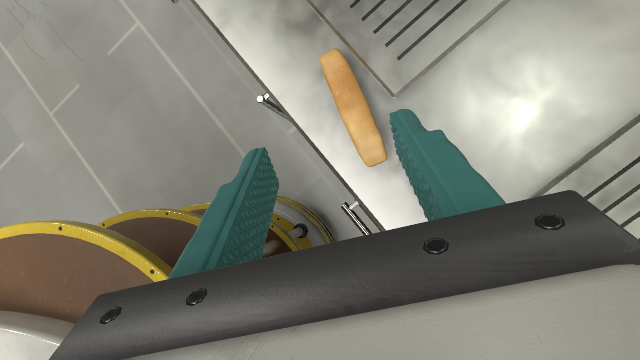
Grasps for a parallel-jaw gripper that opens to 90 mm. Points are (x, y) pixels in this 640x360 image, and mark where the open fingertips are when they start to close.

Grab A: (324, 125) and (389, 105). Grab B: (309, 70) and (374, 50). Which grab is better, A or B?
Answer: A

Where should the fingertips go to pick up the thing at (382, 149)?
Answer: [[331, 118], [376, 97]]

